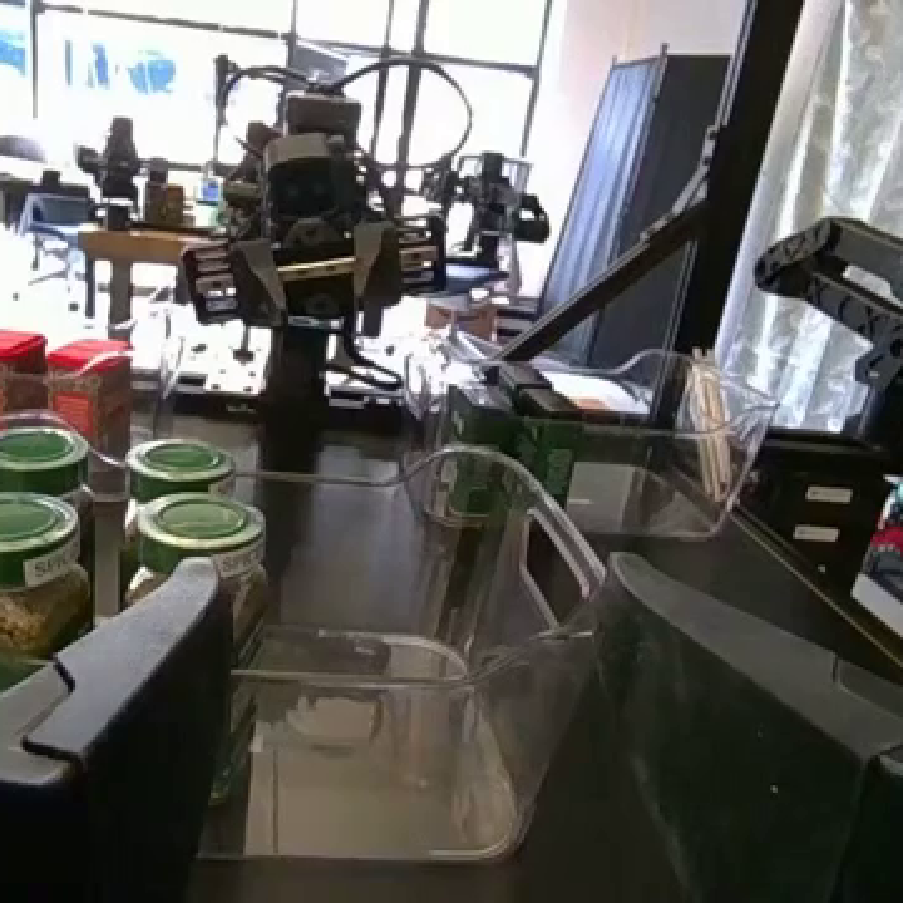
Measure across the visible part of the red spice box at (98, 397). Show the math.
Physical size ≈ 5.3 cm
Opposite edges: (51, 397), (131, 397)
Size in pixels = 131 - 51 = 80 px
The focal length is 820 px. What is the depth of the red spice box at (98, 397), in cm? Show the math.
Depth = focal length · physical size / size in pixels = 820 · 5.3 / 80 = 54.3 cm
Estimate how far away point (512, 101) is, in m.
3.416
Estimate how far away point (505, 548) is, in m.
0.370
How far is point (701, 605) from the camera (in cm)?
8.7
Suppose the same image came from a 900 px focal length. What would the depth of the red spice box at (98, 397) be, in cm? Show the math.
Depth = focal length · physical size / size in pixels = 900 · 5.3 / 80 = 59.6 cm
